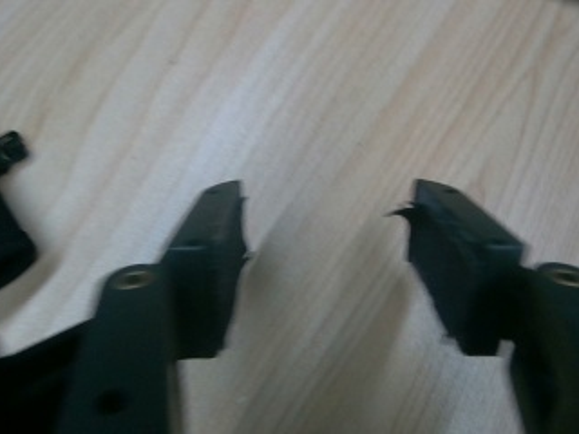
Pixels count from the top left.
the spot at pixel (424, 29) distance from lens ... 146 millimetres.
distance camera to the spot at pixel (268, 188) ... 123 millimetres.
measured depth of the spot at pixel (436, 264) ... 84 millimetres.
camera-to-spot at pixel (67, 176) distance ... 126 millimetres.
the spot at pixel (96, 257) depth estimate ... 116 millimetres.
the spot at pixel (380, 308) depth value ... 109 millimetres.
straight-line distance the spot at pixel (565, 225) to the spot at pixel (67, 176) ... 156 millimetres.
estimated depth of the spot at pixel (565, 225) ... 117 millimetres.
